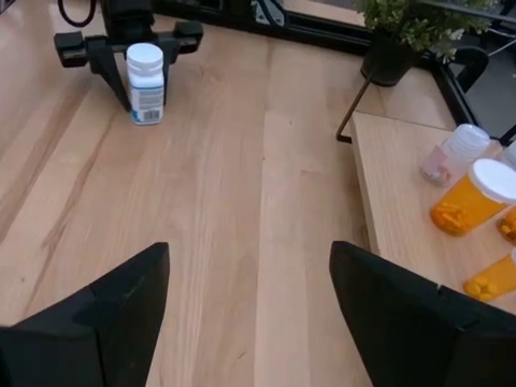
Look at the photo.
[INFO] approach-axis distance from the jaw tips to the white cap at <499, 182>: 7.0 inches
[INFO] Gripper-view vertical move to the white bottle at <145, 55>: Up
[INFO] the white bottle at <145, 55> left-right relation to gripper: Left
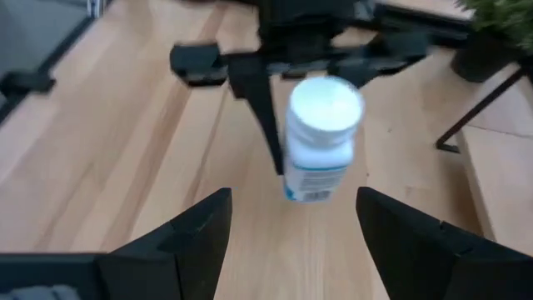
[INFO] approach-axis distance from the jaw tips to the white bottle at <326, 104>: 1.7 inches
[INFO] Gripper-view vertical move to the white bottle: Up
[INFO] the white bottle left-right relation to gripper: Right
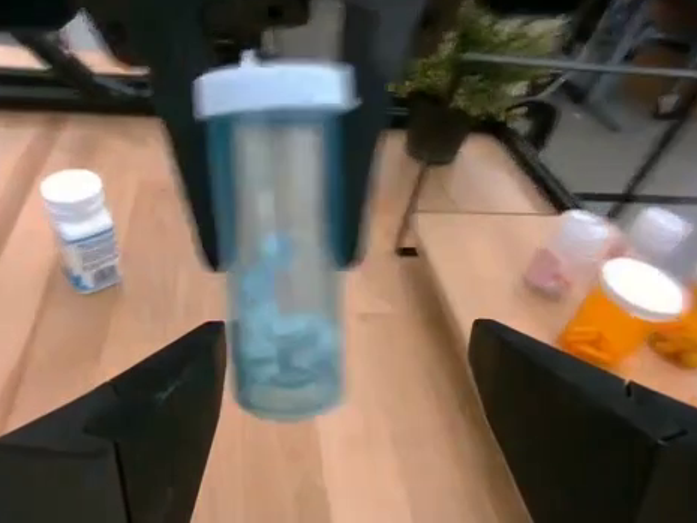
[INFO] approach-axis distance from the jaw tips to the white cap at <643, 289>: 6.1 inches
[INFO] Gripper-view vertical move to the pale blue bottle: Up
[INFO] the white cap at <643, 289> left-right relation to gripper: Right
